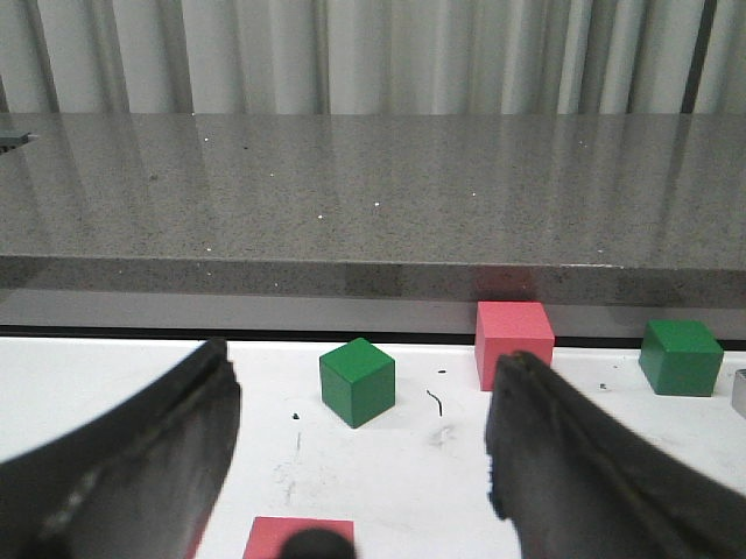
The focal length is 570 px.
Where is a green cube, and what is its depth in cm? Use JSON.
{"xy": [357, 380], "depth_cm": 46.6}
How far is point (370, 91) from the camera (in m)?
1.122
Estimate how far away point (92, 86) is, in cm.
116.4
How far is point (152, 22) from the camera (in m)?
1.096
